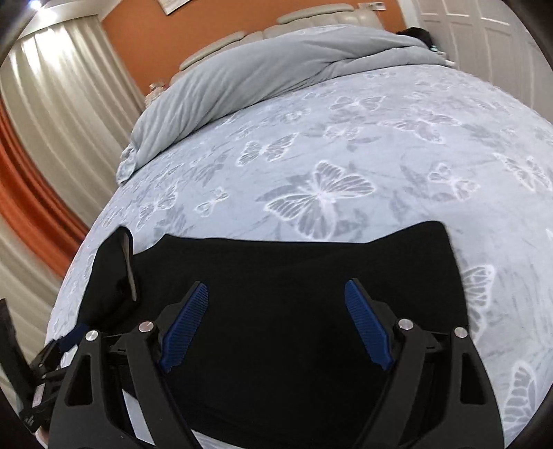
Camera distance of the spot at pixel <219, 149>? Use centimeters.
52.5
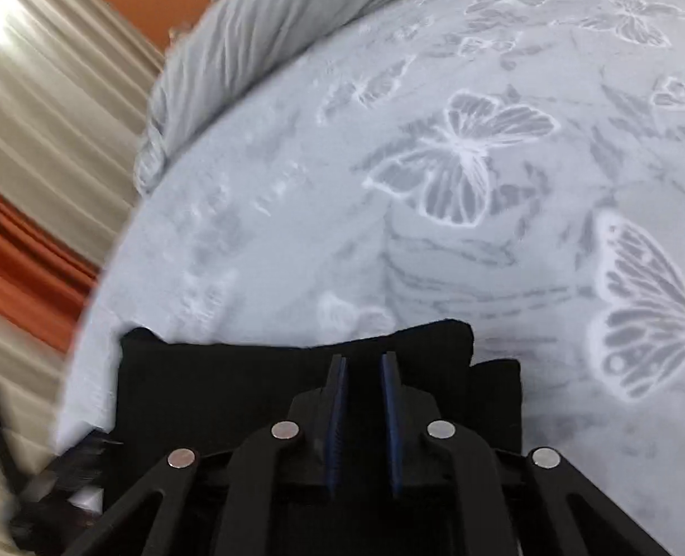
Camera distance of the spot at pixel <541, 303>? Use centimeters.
13.2
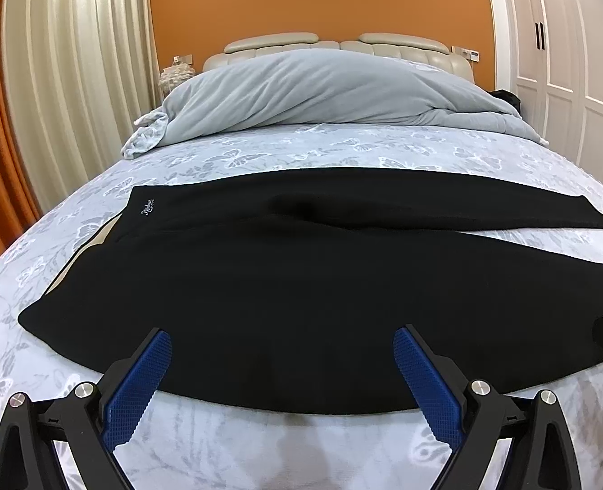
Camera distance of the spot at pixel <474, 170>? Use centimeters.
50.1
